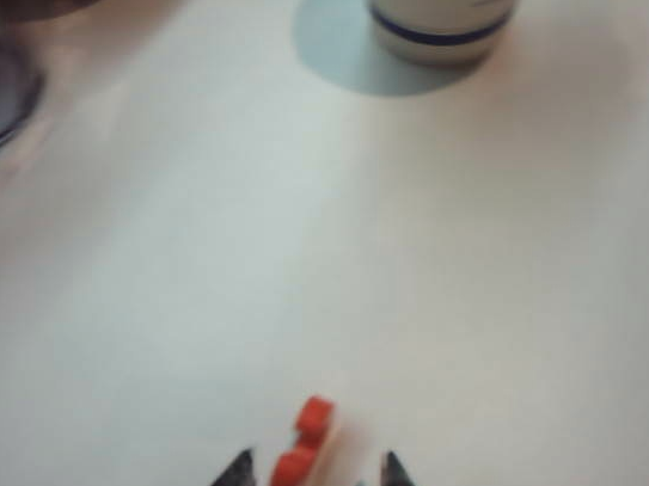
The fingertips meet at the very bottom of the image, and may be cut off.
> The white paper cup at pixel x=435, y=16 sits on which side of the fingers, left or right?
Going by the photo, right.
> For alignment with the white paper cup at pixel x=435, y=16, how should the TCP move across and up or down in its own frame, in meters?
The gripper should go 0.029 m to the right and 0.063 m up.
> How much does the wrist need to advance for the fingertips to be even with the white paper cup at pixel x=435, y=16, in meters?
Roughly 0.121 m.
